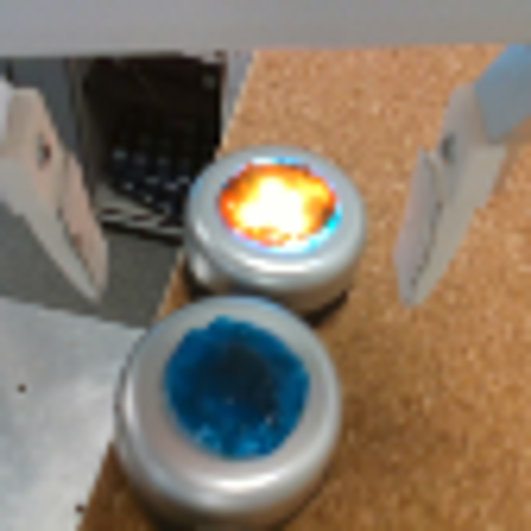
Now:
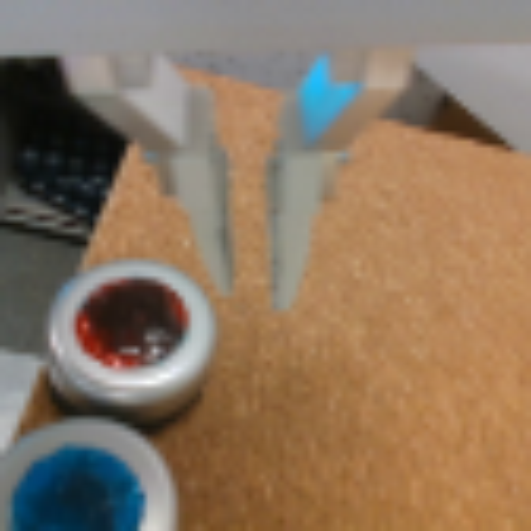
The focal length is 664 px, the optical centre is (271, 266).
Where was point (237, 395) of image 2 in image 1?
[384, 301]
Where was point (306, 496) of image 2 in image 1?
[471, 407]
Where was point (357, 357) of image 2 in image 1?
[516, 268]
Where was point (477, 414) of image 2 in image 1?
out of view
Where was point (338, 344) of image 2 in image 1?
[493, 254]
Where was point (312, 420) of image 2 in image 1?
[471, 330]
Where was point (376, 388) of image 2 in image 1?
out of view
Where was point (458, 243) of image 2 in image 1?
out of view
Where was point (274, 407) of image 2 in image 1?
[427, 315]
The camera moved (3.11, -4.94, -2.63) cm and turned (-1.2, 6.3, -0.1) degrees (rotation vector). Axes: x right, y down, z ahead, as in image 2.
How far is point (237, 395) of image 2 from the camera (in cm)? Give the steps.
Same point in image 1: (384, 301)
Lens distortion: small
Without the rotation = (384, 301) rotated by (1.2, -6.3, 0.1) degrees = (310, 287)
Shift in y = 287 - 395 = -108 px
Pixels from centre = 287 - 266 = 21 px
Depth = (focal length × move down - pixels from centre × move ahead) / shift = (664 × (-4.94) - 21 × (-2.63)) / (-108) = (-3280.16 - (-55.23)) / (-108) = -3224.93 / (-108) = 29.9 cm
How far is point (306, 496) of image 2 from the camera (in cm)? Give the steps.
Same point in image 1: (471, 407)
Lens distortion: small
Without the rotation = (471, 407) rotated by (1.2, -6.3, 0.1) degrees = (393, 389)
Shift in y = 389 - 496 = -107 px
Pixels from centre = 389 - 266 = 123 px
Depth = (focal length × move down - pixels from centre × move ahead) / shift = (664 × (-4.94) - 123 × (-2.63)) / (-107) = (-3280.16 - (-323.49)) / (-107) = -2956.67 / (-107) = 27.6 cm
